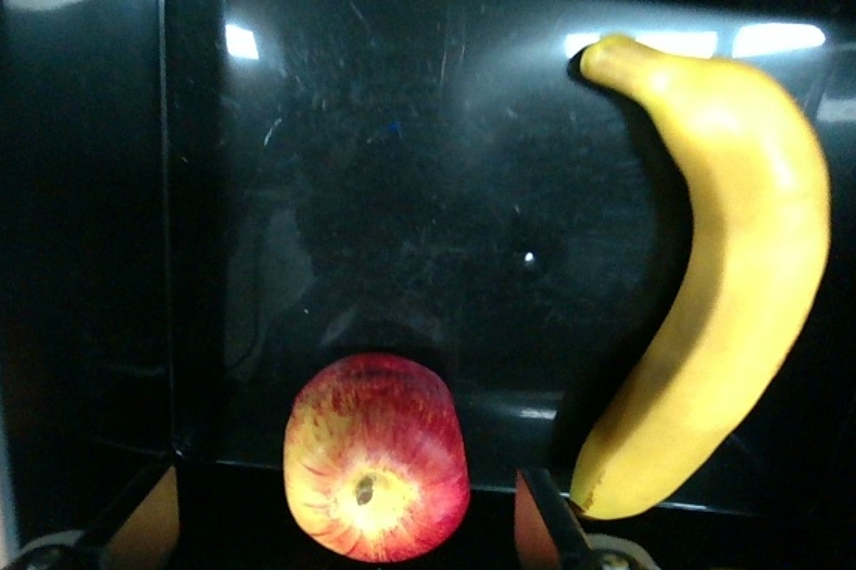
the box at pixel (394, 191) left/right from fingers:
Right 1.5 cm.
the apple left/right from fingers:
Right 0.7 cm.
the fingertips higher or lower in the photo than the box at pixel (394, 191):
Lower.
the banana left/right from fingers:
Right 12.8 cm.
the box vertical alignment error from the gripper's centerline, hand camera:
Up 9.4 cm.
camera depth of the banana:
20.3 cm.
